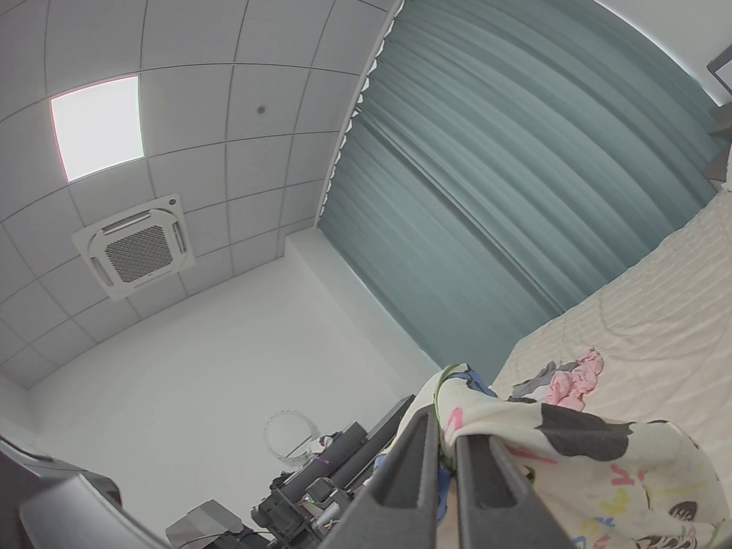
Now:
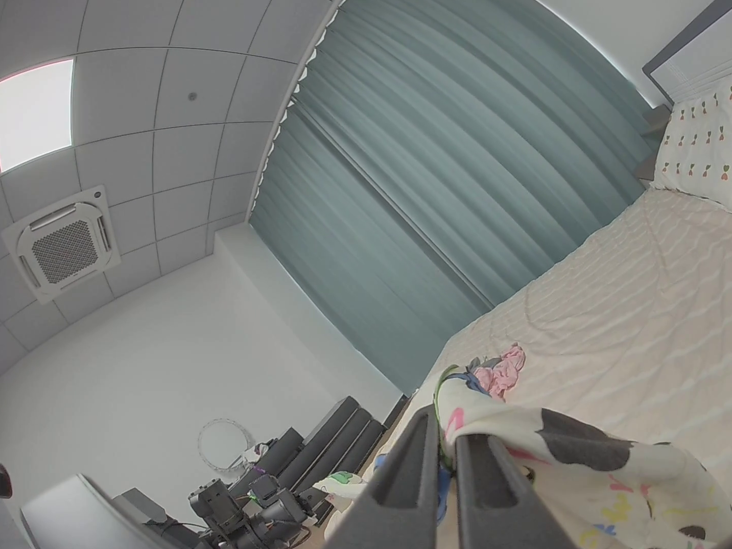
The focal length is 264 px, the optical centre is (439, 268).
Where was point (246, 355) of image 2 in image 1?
[314, 352]
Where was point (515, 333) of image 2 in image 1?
[591, 338]
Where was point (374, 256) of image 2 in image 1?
[442, 259]
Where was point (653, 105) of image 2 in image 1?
[719, 103]
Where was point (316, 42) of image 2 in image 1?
[376, 53]
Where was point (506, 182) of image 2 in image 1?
[576, 184]
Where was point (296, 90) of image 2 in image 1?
[359, 100]
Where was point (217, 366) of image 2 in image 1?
[286, 362]
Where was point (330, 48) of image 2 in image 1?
[391, 58]
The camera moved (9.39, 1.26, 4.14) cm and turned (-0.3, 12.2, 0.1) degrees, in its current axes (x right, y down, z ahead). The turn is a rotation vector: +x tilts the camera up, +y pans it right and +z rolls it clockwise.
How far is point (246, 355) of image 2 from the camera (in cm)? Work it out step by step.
In image 1: (314, 352)
Lens distortion: too large to triangulate
Depth by eye ≈ 232.5 cm
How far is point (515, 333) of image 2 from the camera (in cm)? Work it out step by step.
In image 1: (591, 338)
Lens distortion: too large to triangulate
Depth by eye ≈ 112.5 cm
